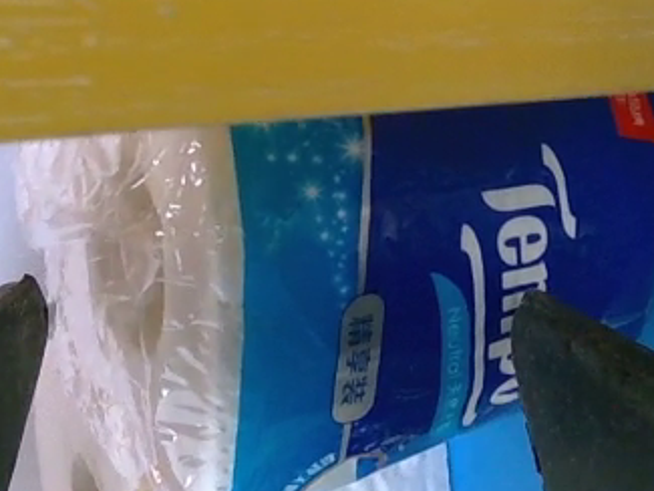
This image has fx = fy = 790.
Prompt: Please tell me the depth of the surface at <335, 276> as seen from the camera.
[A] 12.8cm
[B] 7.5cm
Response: A

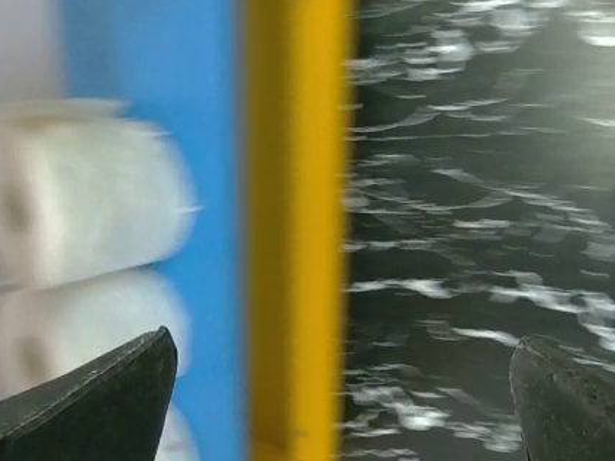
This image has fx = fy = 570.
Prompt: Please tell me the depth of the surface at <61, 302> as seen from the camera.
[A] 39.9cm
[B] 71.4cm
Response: A

